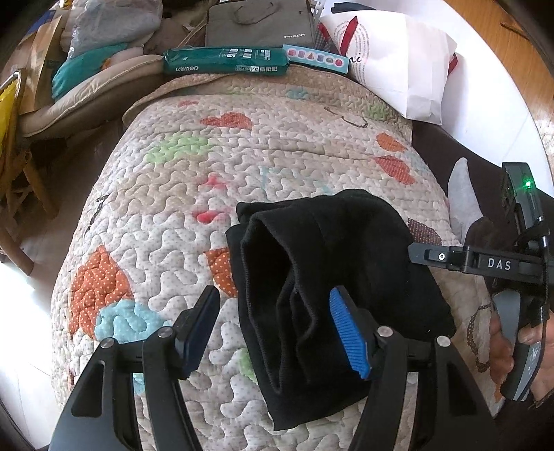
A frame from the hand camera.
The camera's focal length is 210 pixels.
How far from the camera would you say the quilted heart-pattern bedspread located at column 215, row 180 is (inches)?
The depth is 9.5 in.

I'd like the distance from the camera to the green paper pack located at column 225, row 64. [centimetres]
The green paper pack located at column 225, row 64 sits about 39.2 cm away.

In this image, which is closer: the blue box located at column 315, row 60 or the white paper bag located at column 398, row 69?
Should be the white paper bag.

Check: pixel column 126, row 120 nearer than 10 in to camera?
No

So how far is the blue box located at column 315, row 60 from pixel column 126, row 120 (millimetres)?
About 558 mm, straight-line.

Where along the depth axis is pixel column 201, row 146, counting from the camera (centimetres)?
Approximately 27.8 cm.

